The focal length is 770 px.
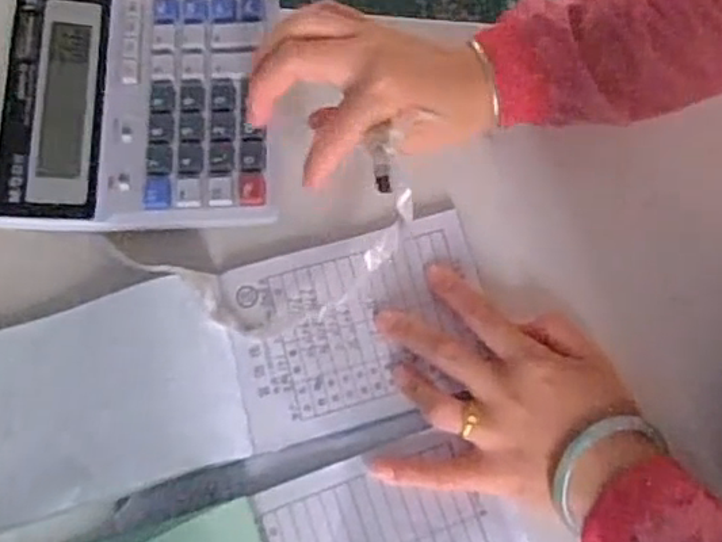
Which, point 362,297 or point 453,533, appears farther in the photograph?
point 362,297

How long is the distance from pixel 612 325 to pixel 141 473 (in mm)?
272

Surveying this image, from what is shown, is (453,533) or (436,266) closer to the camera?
(453,533)

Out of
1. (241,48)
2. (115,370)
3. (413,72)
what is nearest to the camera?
(413,72)

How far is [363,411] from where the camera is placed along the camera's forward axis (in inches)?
17.00

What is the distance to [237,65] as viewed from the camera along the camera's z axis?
0.47 m

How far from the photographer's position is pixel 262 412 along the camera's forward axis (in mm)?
430

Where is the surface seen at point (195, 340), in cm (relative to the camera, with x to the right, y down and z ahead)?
(-9.0, 3.8, 43.2)

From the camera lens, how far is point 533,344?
1.333 feet

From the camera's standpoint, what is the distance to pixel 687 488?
36.5 cm

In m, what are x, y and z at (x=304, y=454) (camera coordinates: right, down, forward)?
(-0.030, 0.099, 0.425)

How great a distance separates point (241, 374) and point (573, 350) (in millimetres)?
183

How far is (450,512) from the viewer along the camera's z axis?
406 millimetres

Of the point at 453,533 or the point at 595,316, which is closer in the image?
the point at 453,533

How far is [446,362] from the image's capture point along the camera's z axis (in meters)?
0.41

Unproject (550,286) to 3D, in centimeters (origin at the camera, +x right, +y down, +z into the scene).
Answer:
(11.3, 0.9, 45.0)

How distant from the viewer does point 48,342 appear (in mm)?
445

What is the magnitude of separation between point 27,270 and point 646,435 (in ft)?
1.17

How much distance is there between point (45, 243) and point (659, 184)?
0.37 m

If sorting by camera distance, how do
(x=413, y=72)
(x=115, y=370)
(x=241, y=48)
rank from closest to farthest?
(x=413, y=72) → (x=115, y=370) → (x=241, y=48)

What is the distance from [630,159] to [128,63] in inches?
12.51

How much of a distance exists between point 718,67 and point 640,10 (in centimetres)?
5.7

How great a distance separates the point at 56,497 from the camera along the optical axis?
419 millimetres
